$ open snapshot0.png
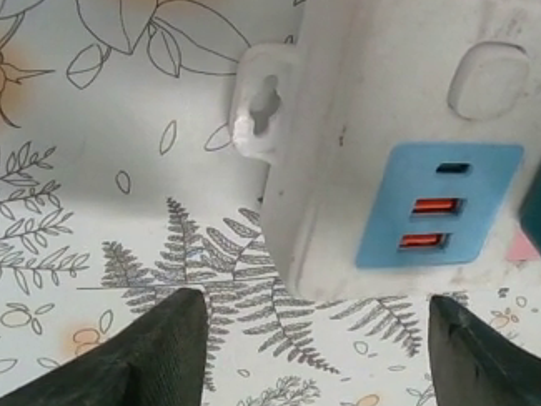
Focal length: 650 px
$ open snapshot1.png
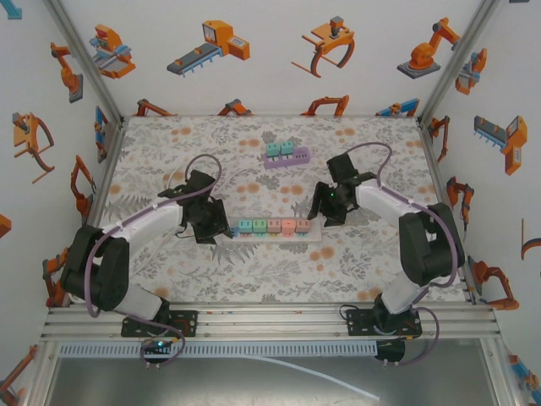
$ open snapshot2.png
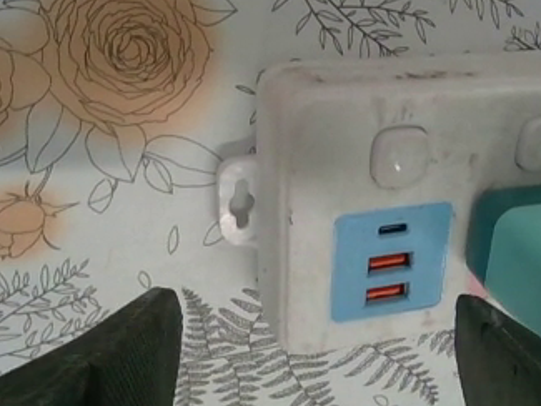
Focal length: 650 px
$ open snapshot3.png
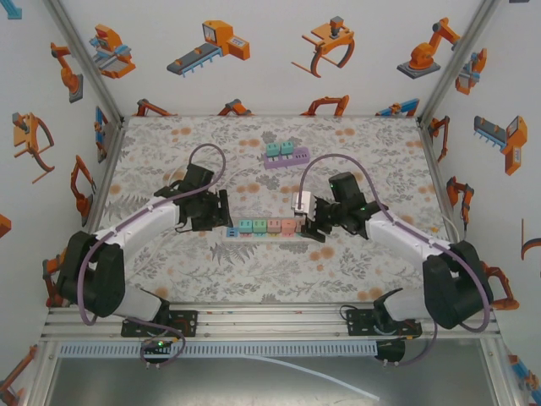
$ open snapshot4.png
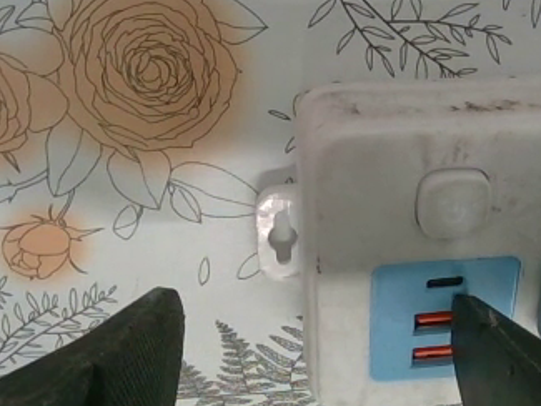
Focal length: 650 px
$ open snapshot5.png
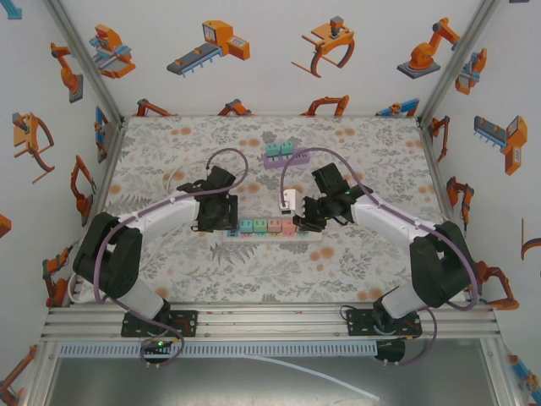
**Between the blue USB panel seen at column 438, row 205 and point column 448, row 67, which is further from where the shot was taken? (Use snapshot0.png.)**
It's the blue USB panel seen at column 438, row 205.

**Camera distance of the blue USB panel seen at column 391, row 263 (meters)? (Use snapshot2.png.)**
0.179 m, roughly.

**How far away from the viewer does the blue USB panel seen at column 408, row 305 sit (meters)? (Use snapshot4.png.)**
The camera is 0.146 m from the blue USB panel seen at column 408, row 305.

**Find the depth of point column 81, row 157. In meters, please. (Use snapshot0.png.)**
Maybe 0.148 m.

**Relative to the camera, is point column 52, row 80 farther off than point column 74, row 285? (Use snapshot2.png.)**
No.

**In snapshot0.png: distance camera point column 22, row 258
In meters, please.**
About 0.160 m from the camera.

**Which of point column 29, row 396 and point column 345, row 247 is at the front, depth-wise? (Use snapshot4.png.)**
The closer one is point column 29, row 396.

